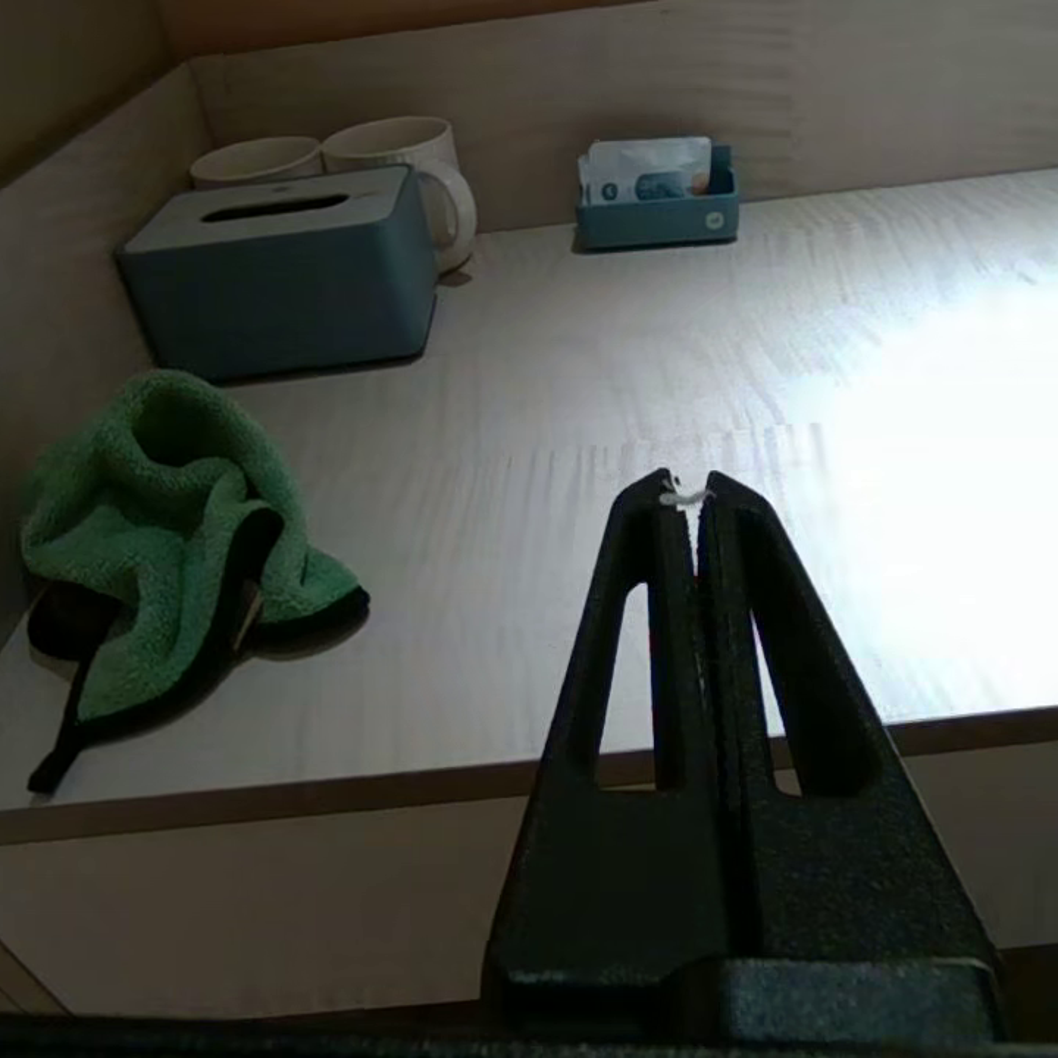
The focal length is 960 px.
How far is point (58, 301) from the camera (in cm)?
48.2
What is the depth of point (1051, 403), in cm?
48.4
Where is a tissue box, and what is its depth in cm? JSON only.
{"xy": [276, 269], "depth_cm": 54.0}
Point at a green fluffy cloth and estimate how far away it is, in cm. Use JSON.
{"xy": [165, 523], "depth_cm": 39.8}
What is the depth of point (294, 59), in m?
0.663
